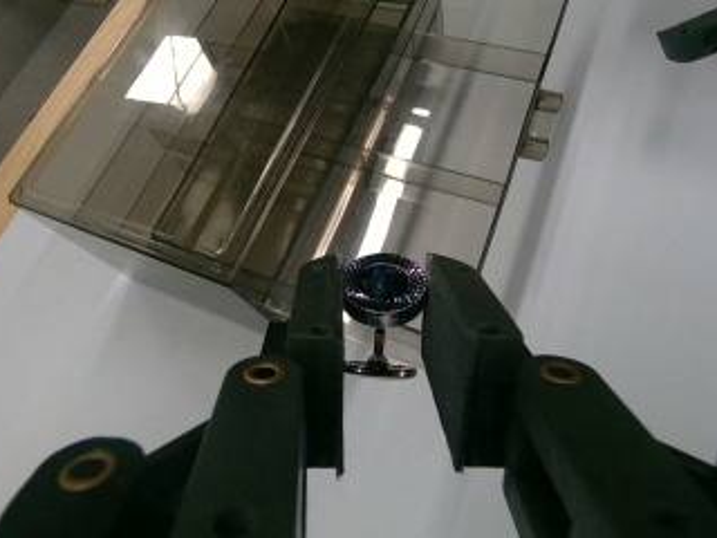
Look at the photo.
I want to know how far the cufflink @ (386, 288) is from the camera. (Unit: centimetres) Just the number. 10.9
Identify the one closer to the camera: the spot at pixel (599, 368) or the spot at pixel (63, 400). spot at pixel (599, 368)
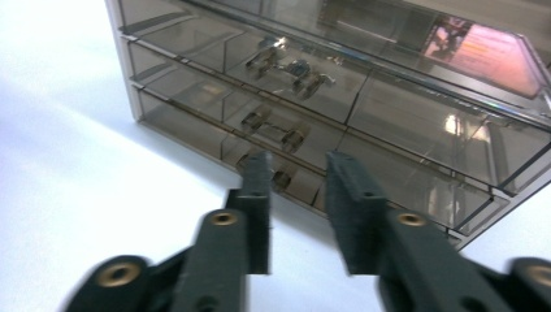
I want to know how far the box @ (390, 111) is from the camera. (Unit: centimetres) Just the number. 12.3
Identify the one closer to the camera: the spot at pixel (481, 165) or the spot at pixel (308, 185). spot at pixel (481, 165)
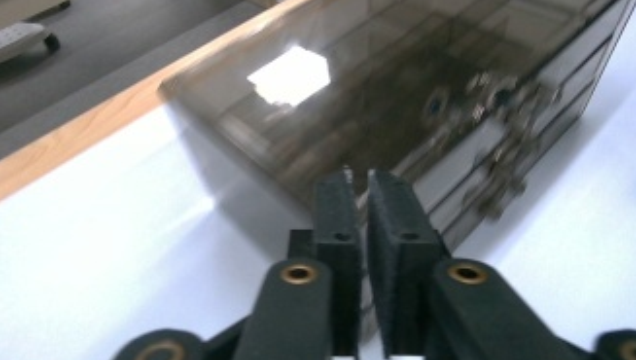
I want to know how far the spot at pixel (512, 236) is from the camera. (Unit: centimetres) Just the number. 25.0
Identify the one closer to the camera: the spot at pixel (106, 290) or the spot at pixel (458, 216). spot at pixel (458, 216)
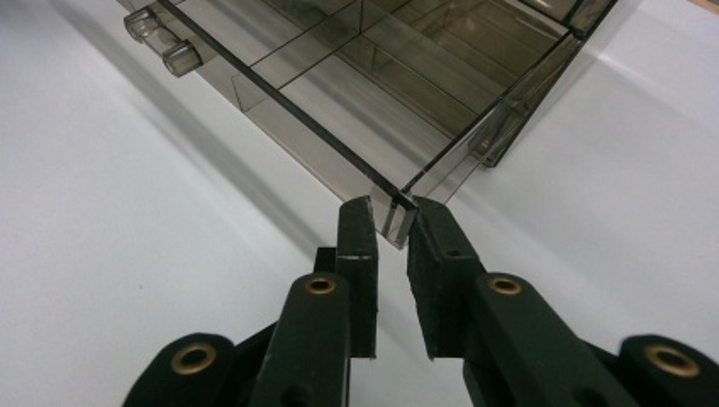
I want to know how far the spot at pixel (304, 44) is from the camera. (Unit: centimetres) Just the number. 20.8
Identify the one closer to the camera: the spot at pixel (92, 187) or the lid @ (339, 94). spot at pixel (92, 187)
